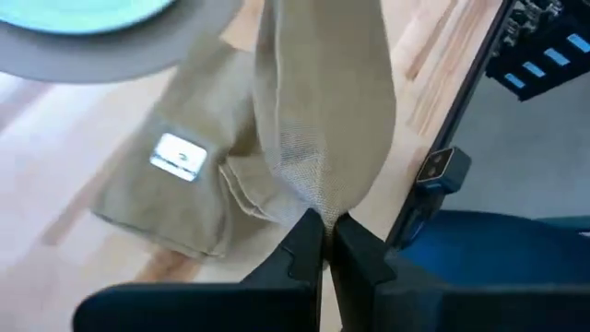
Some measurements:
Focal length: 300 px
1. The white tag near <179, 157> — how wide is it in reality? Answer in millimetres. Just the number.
50
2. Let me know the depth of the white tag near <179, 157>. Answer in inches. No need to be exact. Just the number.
12
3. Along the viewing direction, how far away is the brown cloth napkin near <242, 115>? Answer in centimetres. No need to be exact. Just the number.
33
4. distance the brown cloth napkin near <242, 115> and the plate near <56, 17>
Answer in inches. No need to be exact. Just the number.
9
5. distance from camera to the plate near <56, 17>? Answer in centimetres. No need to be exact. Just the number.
31
